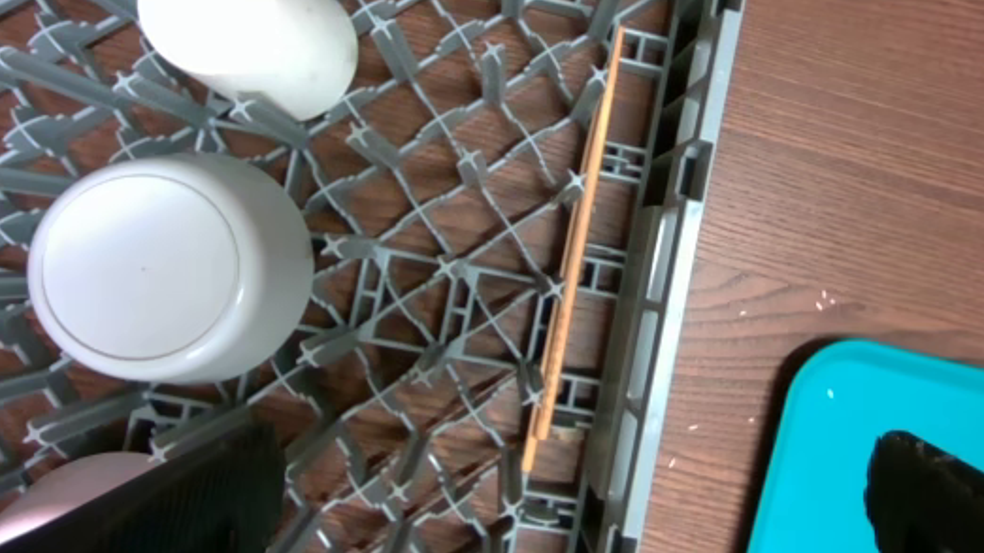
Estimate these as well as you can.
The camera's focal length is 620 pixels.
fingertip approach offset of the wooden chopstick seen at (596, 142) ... 251 mm
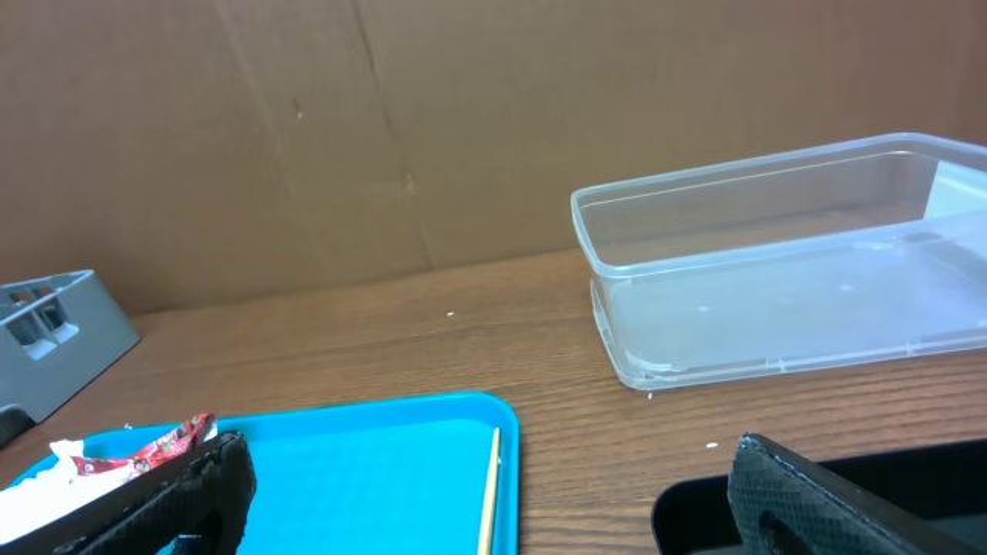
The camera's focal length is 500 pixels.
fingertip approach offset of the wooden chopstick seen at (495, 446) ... 192 mm
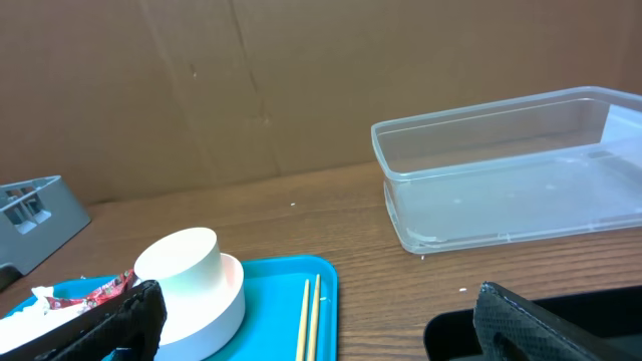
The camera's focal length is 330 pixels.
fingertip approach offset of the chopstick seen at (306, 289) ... 199 mm
